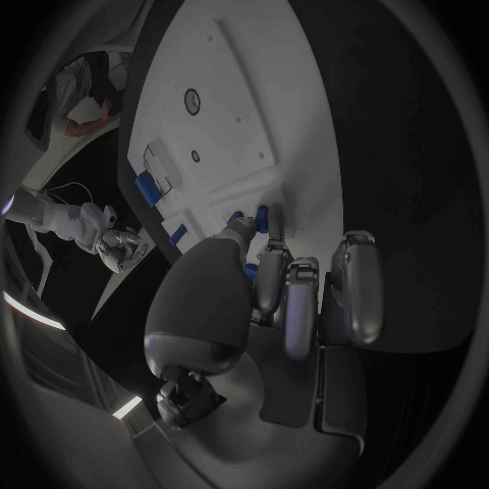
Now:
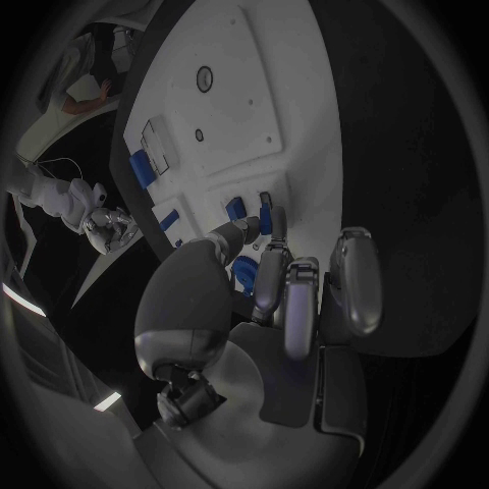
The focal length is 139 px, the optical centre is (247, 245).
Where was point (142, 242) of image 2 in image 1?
[155, 253]
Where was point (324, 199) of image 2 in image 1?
[323, 207]
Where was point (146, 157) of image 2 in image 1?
[150, 178]
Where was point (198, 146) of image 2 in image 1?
[195, 166]
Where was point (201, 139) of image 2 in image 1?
[197, 159]
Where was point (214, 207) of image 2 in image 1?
[218, 221]
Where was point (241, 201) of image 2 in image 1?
[242, 214]
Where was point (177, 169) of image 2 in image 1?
[180, 188]
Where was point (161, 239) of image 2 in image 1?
[172, 249]
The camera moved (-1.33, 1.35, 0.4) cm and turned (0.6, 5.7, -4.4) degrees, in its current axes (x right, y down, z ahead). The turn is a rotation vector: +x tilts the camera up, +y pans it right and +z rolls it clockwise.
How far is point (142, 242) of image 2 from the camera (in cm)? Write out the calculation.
In image 1: (155, 253)
Lens distortion: too large to triangulate
Estimated depth ~ 117.1 cm
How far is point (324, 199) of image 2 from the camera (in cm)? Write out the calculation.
In image 1: (323, 207)
Lens distortion: too large to triangulate
Estimated depth ~ 11.9 cm
